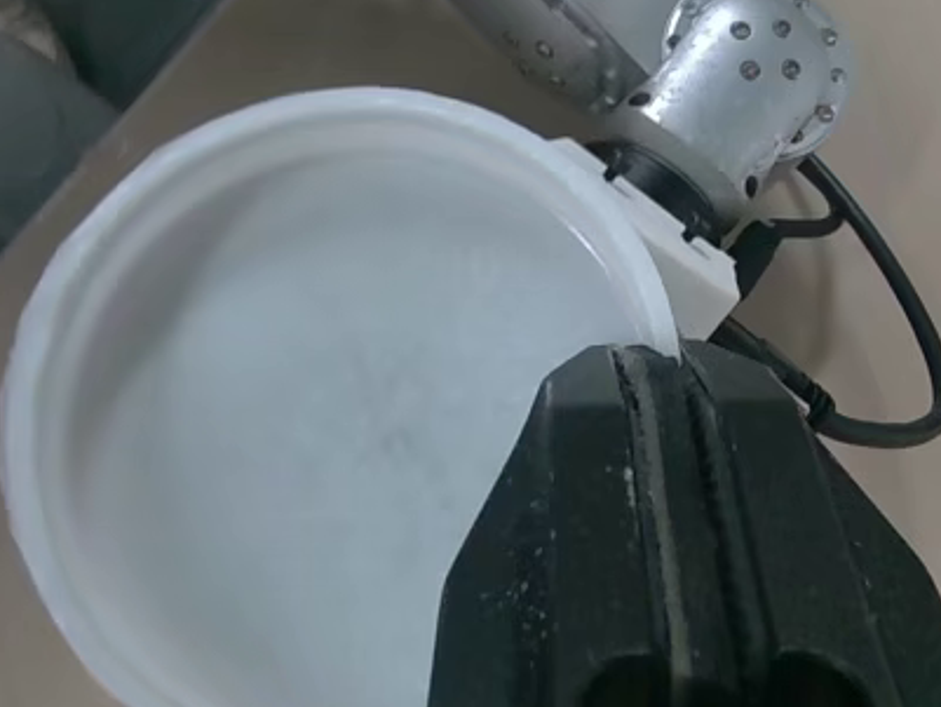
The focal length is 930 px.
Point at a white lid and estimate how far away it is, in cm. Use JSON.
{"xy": [289, 344], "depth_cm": 11.0}
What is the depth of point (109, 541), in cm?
9.8
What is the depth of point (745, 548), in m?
0.062
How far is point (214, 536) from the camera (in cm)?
10.3
